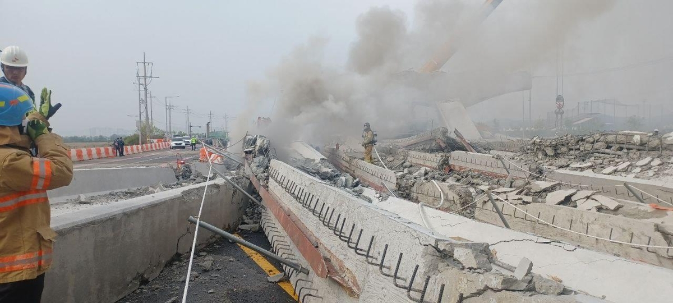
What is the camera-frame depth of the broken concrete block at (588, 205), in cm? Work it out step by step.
Edges: (577, 205), (599, 207)
True span across the view ~ 27.5 cm
Span in the image = sqrt((599 - 577)**2 + (207 - 205)**2) = 22 px
Focal length ~ 370 px
Distance from the camera = focal length * true span / span in the image = 370 * 27.5 / 22 = 462.5 cm
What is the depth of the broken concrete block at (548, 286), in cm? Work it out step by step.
Edges: (532, 281), (562, 291)
True span across the view ~ 13.8 cm
Span in the image = sqrt((562 - 532)**2 + (291 - 281)**2) = 32 px
Distance from the camera = focal length * true span / span in the image = 370 * 13.8 / 32 = 159.6 cm
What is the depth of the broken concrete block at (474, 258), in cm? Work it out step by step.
Edges: (452, 256), (490, 262)
True span across the view ~ 20.0 cm
Span in the image = sqrt((490 - 452)**2 + (262 - 256)**2) = 38 px
Distance from the camera = focal length * true span / span in the image = 370 * 20.0 / 38 = 194.7 cm
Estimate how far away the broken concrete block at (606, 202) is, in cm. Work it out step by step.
Edges: (592, 195), (619, 208)
True span across the view ~ 37.1 cm
Span in the image = sqrt((619 - 592)**2 + (208 - 195)**2) = 30 px
Distance from the camera = focal length * true span / span in the image = 370 * 37.1 / 30 = 457.6 cm
